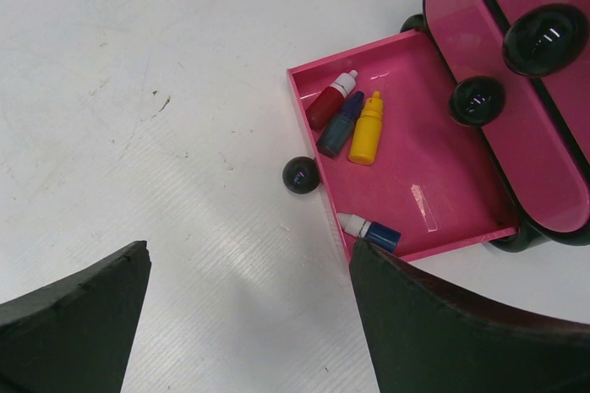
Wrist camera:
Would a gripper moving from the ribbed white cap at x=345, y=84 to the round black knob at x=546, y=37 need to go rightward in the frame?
Yes
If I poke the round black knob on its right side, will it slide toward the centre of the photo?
Yes
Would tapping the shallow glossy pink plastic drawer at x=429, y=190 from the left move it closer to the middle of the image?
No
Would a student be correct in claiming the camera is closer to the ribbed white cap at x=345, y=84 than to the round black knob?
No
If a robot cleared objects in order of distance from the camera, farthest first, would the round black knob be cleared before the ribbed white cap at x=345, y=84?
No
